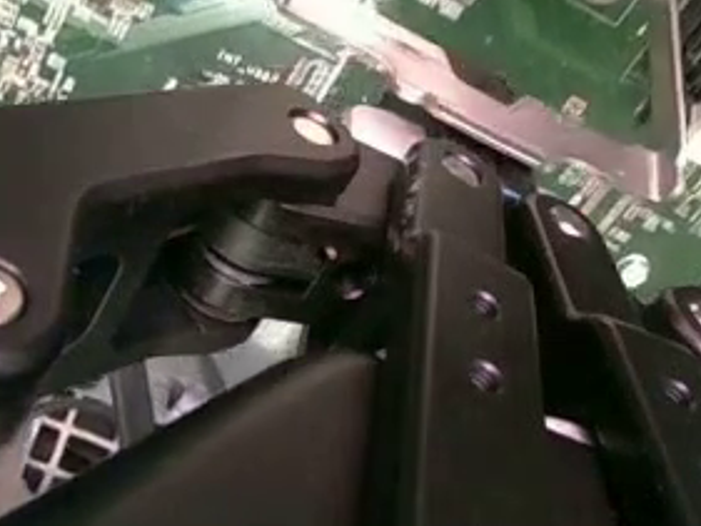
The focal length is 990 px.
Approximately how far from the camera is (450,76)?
6.33 inches

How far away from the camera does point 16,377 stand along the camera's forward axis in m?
0.069

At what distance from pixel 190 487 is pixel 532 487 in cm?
2.5

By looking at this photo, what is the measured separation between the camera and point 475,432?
3.04 inches

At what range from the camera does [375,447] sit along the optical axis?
0.257 ft

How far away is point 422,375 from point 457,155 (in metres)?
0.056

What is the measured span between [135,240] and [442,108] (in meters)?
0.059

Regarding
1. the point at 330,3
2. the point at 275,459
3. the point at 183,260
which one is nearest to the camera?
the point at 275,459

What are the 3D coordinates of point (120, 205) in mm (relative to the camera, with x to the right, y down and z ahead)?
(-21, -5, 90)

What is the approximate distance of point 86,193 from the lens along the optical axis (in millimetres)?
86

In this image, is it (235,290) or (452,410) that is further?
(235,290)

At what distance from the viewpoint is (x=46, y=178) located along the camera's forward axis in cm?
8.4

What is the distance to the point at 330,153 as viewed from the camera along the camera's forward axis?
114 millimetres

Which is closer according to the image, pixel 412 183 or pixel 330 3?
pixel 412 183

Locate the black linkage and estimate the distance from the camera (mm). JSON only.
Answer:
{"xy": [440, 317], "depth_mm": 88}

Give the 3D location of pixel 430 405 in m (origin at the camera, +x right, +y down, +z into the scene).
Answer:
(0.006, 0.011, 0.077)

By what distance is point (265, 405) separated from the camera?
8.0cm

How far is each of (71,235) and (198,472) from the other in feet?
0.074
